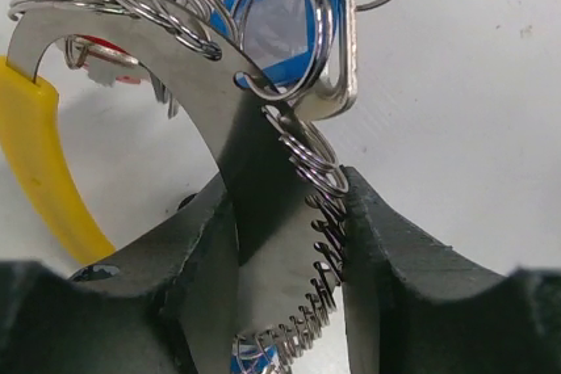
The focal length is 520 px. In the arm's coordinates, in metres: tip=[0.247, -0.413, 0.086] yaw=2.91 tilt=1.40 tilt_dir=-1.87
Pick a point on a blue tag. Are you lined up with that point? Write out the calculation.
Blue tag: pixel (281, 16)
Spot straight below the gripper: (295, 176)
Gap right in the picture ≈ -0.028 m
Gap up in the picture ≈ 0.008 m
Picture right, in the arm's axes = (cos(yaw), sin(yaw)) = (cos(2.91), sin(2.91)) = (-0.973, 0.230)
Picture up, in the arm's axes = (-sin(yaw), cos(yaw)) = (-0.230, -0.973)
Move = gap right · picture right + gap up · picture up = -0.028 · (-0.973, 0.230) + 0.008 · (-0.230, -0.973) = (0.025, -0.014) m
New position = tip + move = (0.247, -0.413) + (0.025, -0.014) = (0.272, -0.427) m
Length of the move = √(0.025² + (-0.014)²) = 0.029 m
Lined up (within 0.02 m)? 0.029 ≥ 0.02, so no
